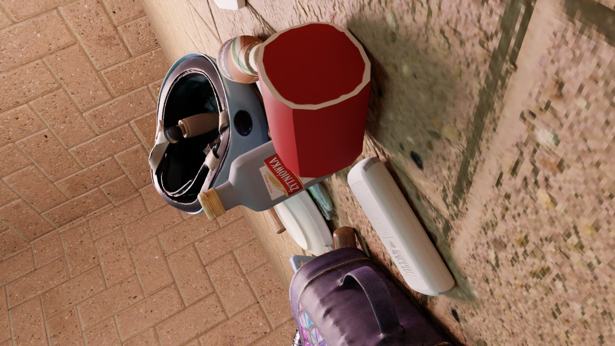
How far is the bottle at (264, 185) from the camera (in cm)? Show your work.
Edge pixels: (197, 198), (330, 175)
Physical size parallel to the image plane ≈ 16.1 cm
Size in pixels = √((330 − 197)² + (198 − 175)²) = 135 px
Focal length ≈ 440 px
Depth = focal length × physical size ÷ size in pixels = 440 × 16.1 ÷ 135 = 52.5 cm
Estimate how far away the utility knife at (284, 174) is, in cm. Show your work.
Edge pixels: (264, 160), (304, 188)
Physical size parallel to the image plane ≈ 7.6 cm
Size in pixels = √((304 − 264)² + (188 − 160)²) = 49 px
Depth = focal length × physical size ÷ size in pixels = 440 × 7.6 ÷ 49 = 68.2 cm
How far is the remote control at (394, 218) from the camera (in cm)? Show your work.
Edge pixels: (358, 161), (439, 295)
Physical size parallel to the image plane ≈ 14.3 cm
Size in pixels = √((439 − 358)² + (295 − 161)²) = 157 px
Depth = focal length × physical size ÷ size in pixels = 440 × 14.3 ÷ 157 = 40.1 cm
